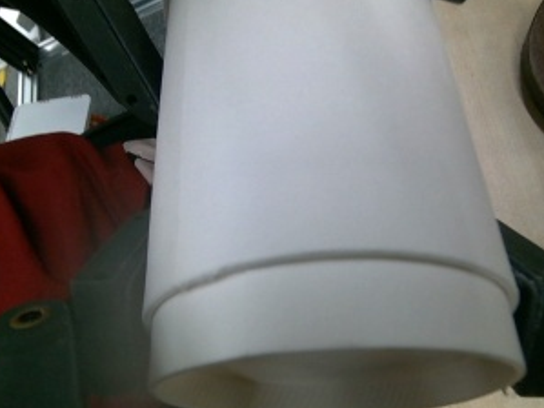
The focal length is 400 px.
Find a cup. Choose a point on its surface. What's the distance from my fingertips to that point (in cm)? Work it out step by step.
Where the fingertips would meet: pixel (303, 228), depth ≈ 11.2 cm
Cup: pixel (315, 170), depth ≈ 5.5 cm
Ahead = object depth − fingertip depth = 5.5 − 11.2 = -5.7 cm
Right of the fingertips ≈ -0.3 cm
Down from the fingertips ≈ -1.1 cm
Straight-line distance = √(ahead² + right² + down²) = √((-5.7)² + (-0.3)² + (-1.1)²) = 5.8 cm
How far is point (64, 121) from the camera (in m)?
1.01
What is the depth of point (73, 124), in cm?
99.4
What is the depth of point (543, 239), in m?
0.16
